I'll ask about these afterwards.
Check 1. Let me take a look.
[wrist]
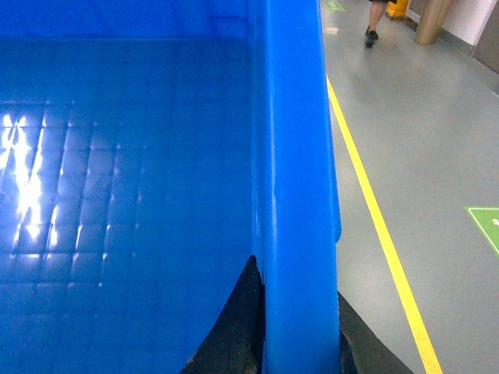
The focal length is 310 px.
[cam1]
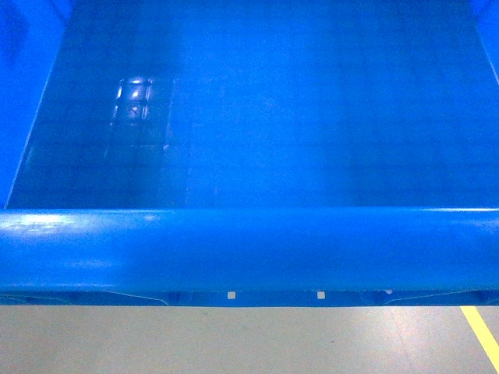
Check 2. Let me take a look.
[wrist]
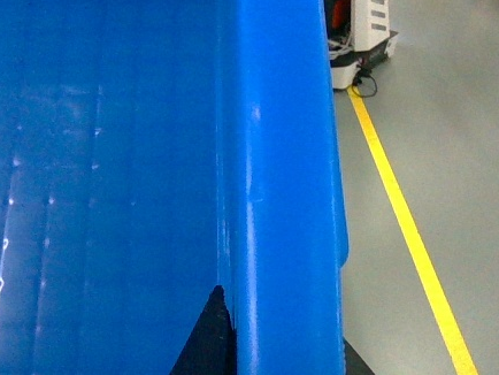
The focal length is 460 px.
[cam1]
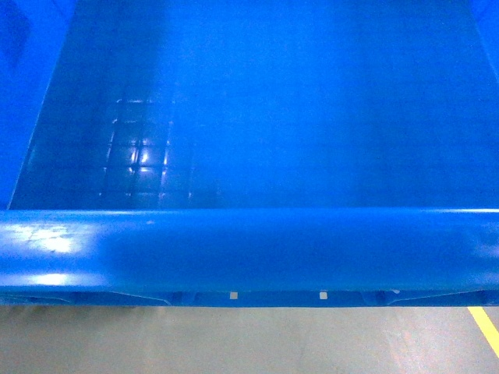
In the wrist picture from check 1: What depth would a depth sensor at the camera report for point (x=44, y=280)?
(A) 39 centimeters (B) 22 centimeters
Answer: (B) 22 centimeters
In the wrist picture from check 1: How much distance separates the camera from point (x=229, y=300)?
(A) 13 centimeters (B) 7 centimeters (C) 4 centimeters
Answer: (B) 7 centimeters
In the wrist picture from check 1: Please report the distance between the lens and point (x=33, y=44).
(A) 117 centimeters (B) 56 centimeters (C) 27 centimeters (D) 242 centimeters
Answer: (C) 27 centimeters
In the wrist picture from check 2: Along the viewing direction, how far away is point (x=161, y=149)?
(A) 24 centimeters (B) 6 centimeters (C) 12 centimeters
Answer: (A) 24 centimeters
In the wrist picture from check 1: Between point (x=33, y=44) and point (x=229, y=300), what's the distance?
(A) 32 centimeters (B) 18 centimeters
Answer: (A) 32 centimeters
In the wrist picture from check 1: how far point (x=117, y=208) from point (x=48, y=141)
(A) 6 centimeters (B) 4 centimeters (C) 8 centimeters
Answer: (C) 8 centimeters
